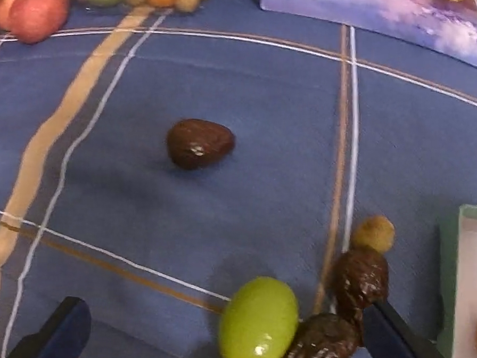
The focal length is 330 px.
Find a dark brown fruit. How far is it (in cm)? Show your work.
Position in the image: (195, 142)
Opposite edges: (168, 149), (232, 134)
Apparent size = sqrt((232 - 168)**2 + (149 - 134)**2) = 66 px
Real size ~ 4.4 cm
Distance = focal length * real size / apparent size = 330 * 4.4 / 66 = 22.0 cm
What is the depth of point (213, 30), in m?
0.291
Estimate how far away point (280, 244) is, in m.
0.197
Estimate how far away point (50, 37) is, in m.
0.316
